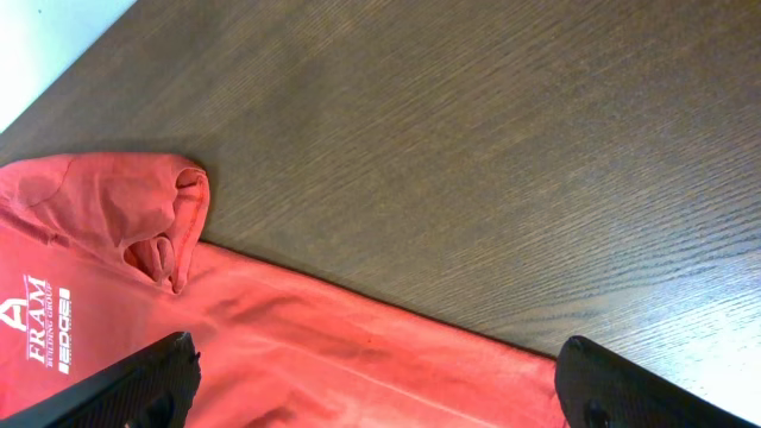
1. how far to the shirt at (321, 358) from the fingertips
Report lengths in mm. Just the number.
264
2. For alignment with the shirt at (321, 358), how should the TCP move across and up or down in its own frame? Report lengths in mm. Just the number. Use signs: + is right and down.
(-50, 185)
